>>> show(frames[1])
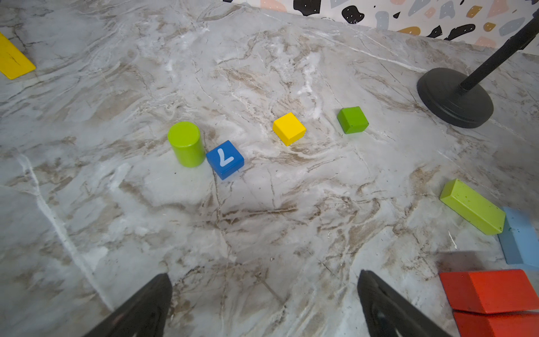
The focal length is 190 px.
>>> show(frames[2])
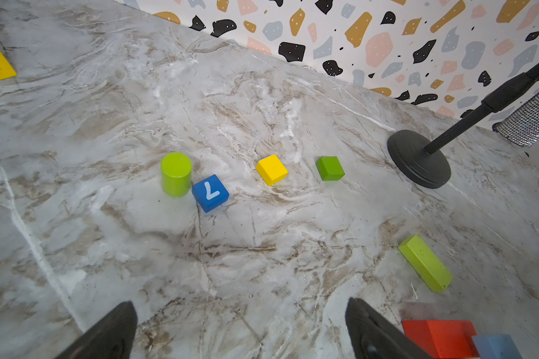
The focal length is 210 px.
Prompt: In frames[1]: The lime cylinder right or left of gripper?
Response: left

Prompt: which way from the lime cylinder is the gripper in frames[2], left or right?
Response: right

